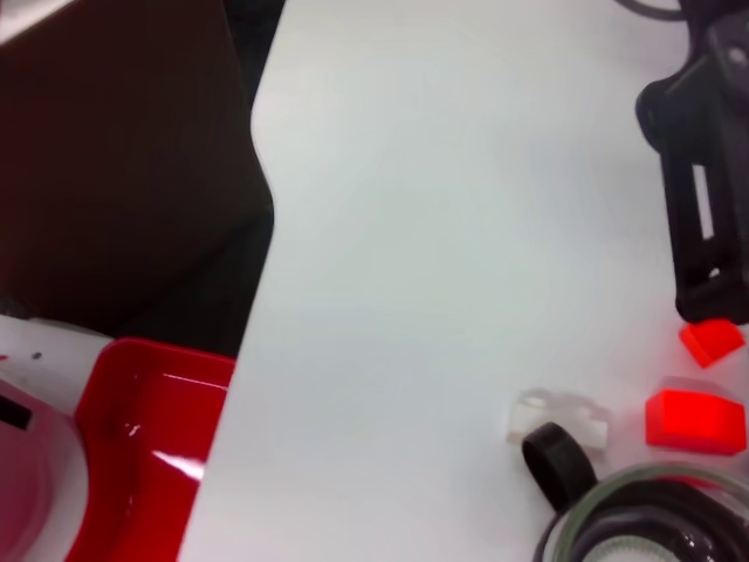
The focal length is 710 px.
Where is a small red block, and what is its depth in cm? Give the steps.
Pixel: (695, 422)
Edges: (693, 450), (700, 392)
Apparent span = √((700 - 693)² + (450 - 392)²) = 58 px
Real span ≈ 2.1 cm
Distance from the camera = focal length · real span / apparent span = 710 · 2.1 / 58 = 25.7 cm
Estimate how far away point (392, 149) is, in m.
0.303
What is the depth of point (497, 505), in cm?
24.6
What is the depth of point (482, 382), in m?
0.263
